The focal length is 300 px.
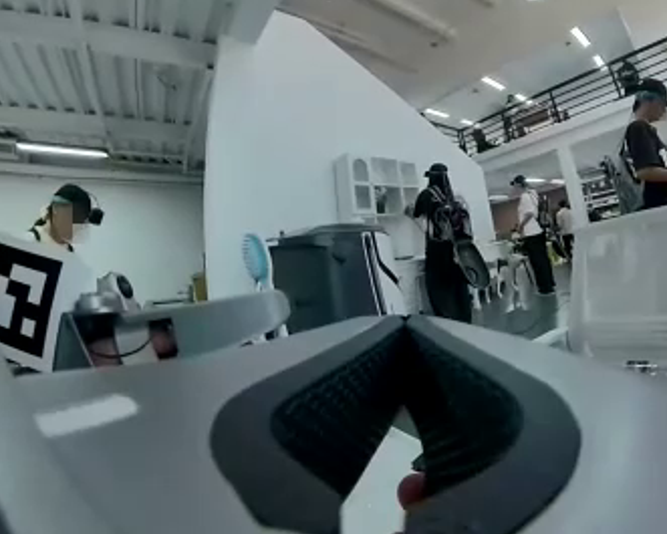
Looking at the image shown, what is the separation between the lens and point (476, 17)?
487.4 centimetres

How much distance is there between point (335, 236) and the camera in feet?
5.043

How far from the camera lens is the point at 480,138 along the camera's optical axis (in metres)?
6.309

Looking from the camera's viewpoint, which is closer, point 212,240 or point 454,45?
point 212,240

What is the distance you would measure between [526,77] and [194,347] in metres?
8.720

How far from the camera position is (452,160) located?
3.989 metres

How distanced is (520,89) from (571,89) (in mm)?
2520

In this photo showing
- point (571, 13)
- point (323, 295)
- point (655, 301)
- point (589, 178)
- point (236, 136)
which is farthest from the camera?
point (589, 178)

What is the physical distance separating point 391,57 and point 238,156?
6655 millimetres

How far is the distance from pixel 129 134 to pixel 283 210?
7.323ft

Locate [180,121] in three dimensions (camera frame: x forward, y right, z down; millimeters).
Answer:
(3297, -1900, -1578)

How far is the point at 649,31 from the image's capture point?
221.9 cm

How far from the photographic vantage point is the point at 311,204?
2890 mm

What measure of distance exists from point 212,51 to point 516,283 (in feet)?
14.690

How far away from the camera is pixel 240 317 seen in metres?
0.197

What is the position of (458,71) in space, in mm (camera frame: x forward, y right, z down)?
(5942, 2959, -4709)

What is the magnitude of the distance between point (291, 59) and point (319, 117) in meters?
0.718

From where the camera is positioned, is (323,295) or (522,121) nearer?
(323,295)

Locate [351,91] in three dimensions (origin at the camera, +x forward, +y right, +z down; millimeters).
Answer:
(3135, 141, -1996)

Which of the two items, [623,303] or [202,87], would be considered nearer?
[623,303]

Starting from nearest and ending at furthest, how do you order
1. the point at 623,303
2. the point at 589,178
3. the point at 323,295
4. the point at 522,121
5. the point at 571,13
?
1. the point at 623,303
2. the point at 323,295
3. the point at 571,13
4. the point at 589,178
5. the point at 522,121

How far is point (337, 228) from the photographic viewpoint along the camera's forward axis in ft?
5.221

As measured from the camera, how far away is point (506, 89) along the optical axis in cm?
626.6
